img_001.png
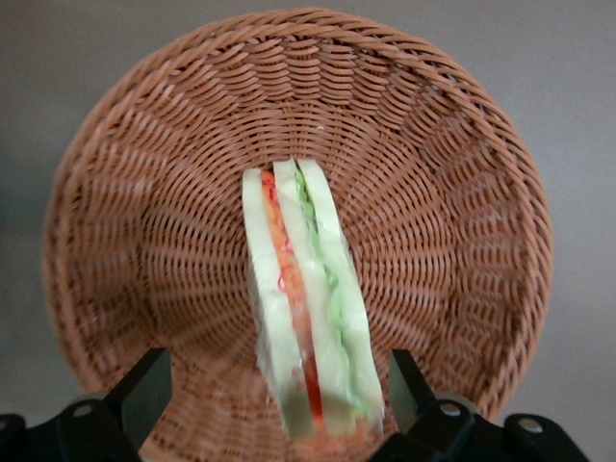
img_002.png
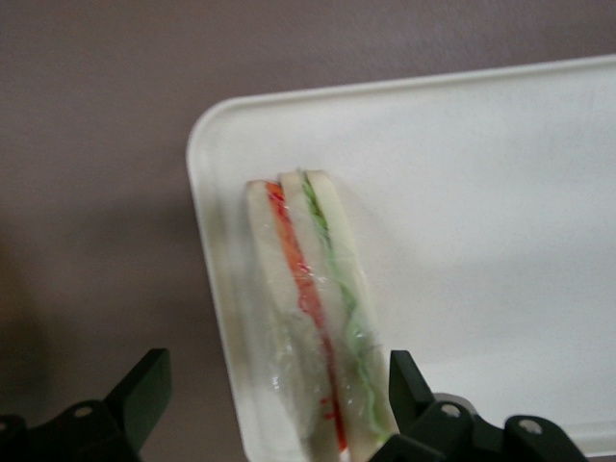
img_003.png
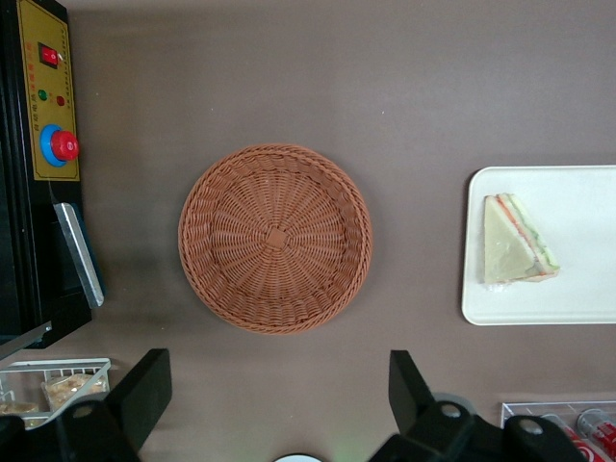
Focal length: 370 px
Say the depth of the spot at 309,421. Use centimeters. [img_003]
About 67.3cm.
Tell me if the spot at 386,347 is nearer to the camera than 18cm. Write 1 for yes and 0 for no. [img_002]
0
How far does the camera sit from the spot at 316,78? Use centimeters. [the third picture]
About 57.0cm.
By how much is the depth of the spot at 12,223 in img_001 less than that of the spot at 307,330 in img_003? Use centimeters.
32.9cm.
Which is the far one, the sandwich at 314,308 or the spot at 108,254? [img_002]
The spot at 108,254.
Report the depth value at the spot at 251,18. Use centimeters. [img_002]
About 20.1cm.
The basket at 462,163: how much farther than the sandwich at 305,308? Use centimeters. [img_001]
About 5.0cm.
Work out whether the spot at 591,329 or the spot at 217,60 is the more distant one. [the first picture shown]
The spot at 591,329.
